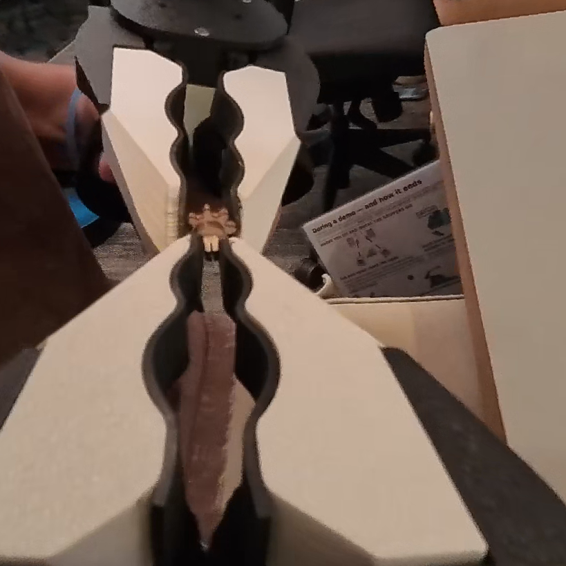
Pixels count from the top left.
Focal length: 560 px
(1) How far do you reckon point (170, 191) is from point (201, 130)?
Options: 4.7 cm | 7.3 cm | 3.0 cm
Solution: 7.3 cm
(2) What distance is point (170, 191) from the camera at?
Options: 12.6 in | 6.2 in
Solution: 6.2 in
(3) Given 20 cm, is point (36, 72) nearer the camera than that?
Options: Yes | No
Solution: No
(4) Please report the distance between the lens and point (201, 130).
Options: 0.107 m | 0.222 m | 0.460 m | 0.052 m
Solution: 0.222 m
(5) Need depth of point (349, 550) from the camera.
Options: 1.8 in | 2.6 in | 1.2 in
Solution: 2.6 in
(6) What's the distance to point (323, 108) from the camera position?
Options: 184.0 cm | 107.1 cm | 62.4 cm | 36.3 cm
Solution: 184.0 cm
